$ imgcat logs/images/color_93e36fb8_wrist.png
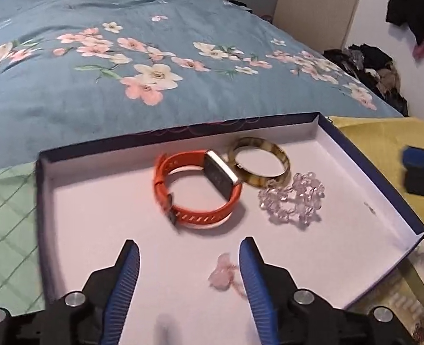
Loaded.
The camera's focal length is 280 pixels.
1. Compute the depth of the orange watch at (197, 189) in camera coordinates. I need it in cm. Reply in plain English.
The camera is 22.7 cm from the orange watch at (197, 189).
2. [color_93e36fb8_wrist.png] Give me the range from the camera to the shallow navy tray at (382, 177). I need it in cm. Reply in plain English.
24.6 cm or so.
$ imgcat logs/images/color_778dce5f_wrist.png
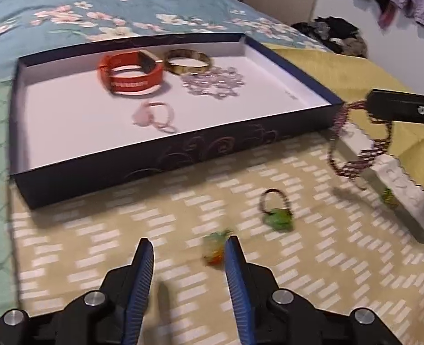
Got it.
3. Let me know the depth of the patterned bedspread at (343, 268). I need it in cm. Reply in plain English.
16.0 cm, roughly.
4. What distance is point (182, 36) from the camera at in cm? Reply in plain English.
The camera is 31.7 cm from point (182, 36).
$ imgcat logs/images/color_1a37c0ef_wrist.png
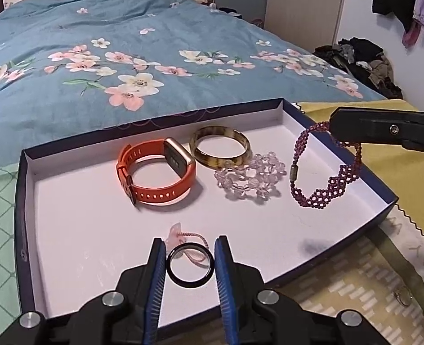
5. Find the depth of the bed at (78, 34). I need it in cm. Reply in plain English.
It's about 76.9 cm away.
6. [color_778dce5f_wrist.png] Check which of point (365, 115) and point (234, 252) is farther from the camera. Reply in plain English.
point (365, 115)
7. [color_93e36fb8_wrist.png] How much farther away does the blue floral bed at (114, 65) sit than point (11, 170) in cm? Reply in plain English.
Around 27.3 cm, I think.
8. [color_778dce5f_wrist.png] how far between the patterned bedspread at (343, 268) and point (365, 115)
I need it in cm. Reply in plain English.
Around 24.4 cm.
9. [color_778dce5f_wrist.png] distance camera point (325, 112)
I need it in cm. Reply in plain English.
Estimated at 24.9 cm.
